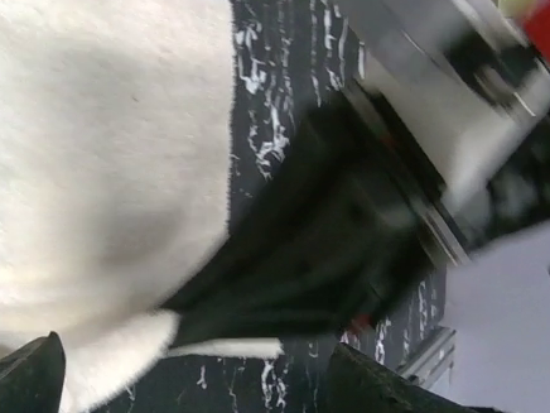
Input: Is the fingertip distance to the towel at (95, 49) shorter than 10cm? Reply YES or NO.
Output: NO
